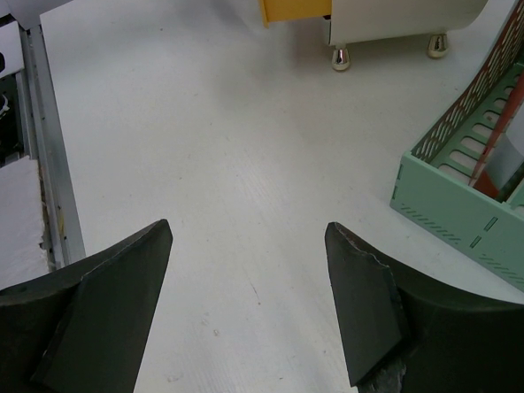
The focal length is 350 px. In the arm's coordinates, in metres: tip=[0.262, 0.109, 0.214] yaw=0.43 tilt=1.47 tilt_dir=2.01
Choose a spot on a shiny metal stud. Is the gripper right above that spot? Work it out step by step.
Shiny metal stud: pixel (437, 49)
Spot straight below the gripper: (288, 330)
Gap right in the image ≈ 0.208 m
Gap up in the image ≈ 0.328 m
Image right, in the arm's axes = (cos(yaw), sin(yaw)) = (cos(0.43), sin(0.43)) = (0.909, 0.417)
Image up, in the arm's axes = (-sin(yaw), cos(yaw)) = (-0.417, 0.909)
Move = gap right × image right + gap up × image up = 0.208 × (0.909, 0.417) + 0.328 × (-0.417, 0.909) = (0.052, 0.385) m
New position = tip + move = (0.262, 0.109) + (0.052, 0.385) = (0.314, 0.494) m
Length of the move = √(0.052² + 0.385²) = 0.388 m
Lined up (within 0.02 m)? 0.388 ≥ 0.02, so no
